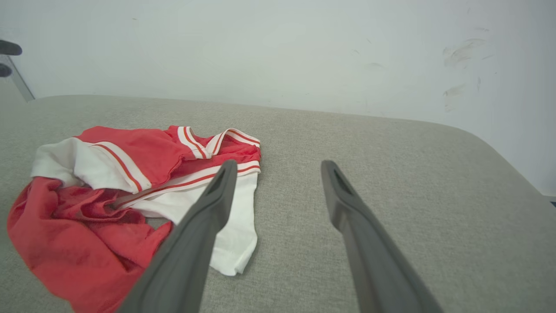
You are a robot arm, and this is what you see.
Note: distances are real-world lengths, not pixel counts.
Pixel (140, 165) lies at a distance from pixel (449, 81) of about 675 millimetres.
The 3D distance between pixel (306, 261) and pixel (210, 18) comes to 598 millimetres.
Pixel (174, 154) and pixel (210, 18) differ in depth, and the closer of them is pixel (174, 154).
Relative to the camera, pixel (449, 81) is deeper than pixel (140, 165) by 281 millimetres.
The range from the camera to pixel (294, 14) is 501 millimetres.
From where the picture was taken, pixel (245, 209) is about 223 millimetres away.
The picture puts pixel (306, 261) at a depth of 190 millimetres.
